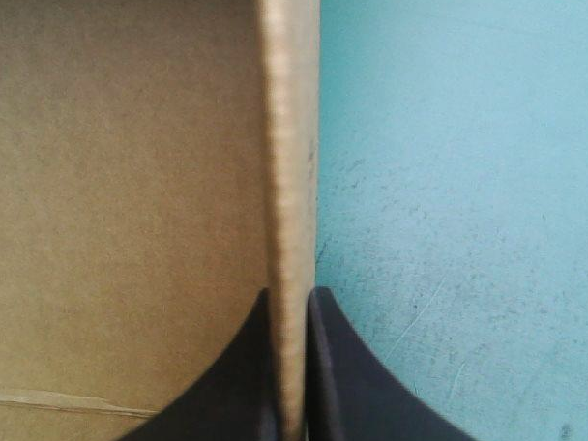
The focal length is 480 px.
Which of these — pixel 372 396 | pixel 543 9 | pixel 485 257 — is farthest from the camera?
pixel 543 9

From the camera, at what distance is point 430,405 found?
1.096 feet

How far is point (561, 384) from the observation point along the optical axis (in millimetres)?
326

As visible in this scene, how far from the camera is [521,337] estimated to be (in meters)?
0.339

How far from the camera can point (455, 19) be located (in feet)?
1.386

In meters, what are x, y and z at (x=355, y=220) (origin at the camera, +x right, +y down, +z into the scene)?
(0.049, 0.000, 0.381)

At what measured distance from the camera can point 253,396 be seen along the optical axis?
2.94 inches

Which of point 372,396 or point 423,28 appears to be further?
point 423,28

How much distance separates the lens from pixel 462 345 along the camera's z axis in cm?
34.2

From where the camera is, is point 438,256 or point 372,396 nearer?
point 372,396

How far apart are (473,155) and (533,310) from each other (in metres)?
0.125

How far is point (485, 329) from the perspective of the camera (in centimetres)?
34.4

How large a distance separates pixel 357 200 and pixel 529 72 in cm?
18.1

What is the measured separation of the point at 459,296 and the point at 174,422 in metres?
0.317

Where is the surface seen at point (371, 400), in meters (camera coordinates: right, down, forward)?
(0.012, 0.027, 0.074)

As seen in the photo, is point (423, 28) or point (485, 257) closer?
point (485, 257)

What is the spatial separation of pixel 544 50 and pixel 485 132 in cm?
9.2

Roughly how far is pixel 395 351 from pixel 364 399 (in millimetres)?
288

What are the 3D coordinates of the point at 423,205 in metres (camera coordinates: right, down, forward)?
(0.102, -0.012, 0.377)

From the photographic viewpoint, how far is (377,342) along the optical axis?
351mm

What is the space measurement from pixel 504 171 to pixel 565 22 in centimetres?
15.0

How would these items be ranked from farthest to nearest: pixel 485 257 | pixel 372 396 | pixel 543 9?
1. pixel 543 9
2. pixel 485 257
3. pixel 372 396

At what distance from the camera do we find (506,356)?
0.336 metres
